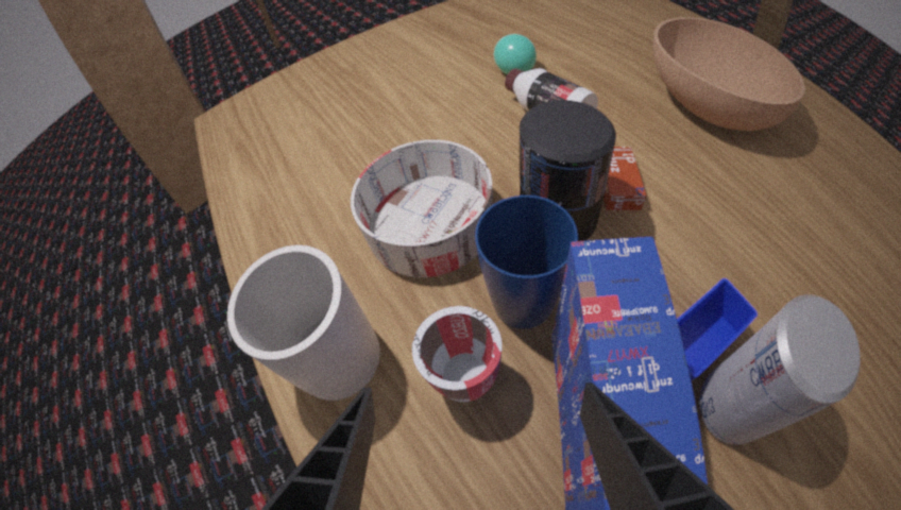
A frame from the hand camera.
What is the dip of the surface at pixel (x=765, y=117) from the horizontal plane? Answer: 78 degrees.
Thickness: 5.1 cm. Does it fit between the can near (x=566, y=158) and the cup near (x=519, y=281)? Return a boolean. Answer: False
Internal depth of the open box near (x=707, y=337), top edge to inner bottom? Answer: 3.6 cm.
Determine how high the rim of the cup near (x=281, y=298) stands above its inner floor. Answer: 9.3 cm.
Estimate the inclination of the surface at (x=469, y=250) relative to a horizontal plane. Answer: 88 degrees.
